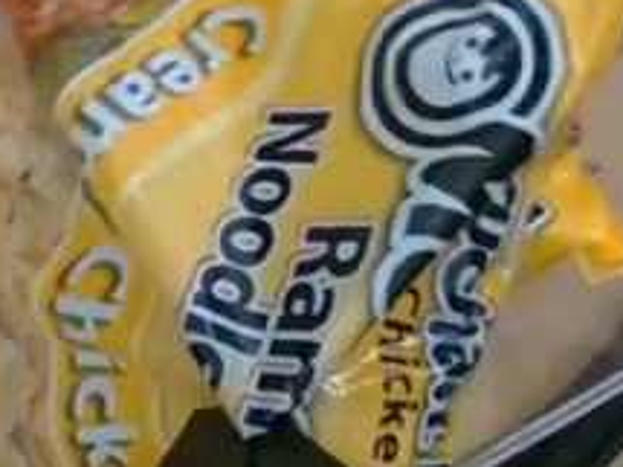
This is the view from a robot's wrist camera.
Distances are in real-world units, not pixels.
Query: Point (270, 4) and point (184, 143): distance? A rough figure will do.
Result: 2 centimetres.
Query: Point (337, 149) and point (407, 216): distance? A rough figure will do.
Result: 1 centimetre.
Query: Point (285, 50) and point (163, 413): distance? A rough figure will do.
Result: 5 centimetres.
